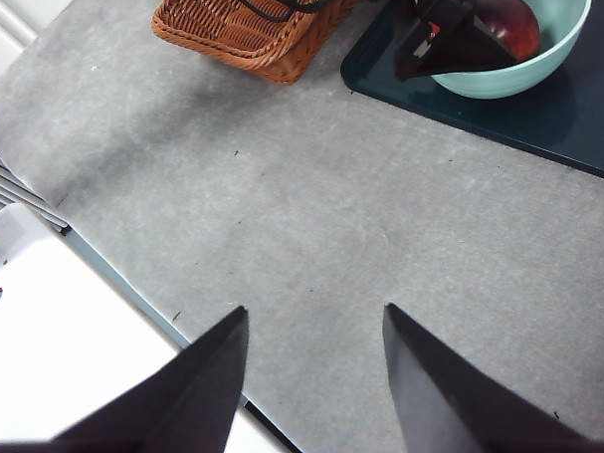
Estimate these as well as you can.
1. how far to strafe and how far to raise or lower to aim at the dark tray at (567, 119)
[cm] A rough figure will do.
18 to the right, then 2 up
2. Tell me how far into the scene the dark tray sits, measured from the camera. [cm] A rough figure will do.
32
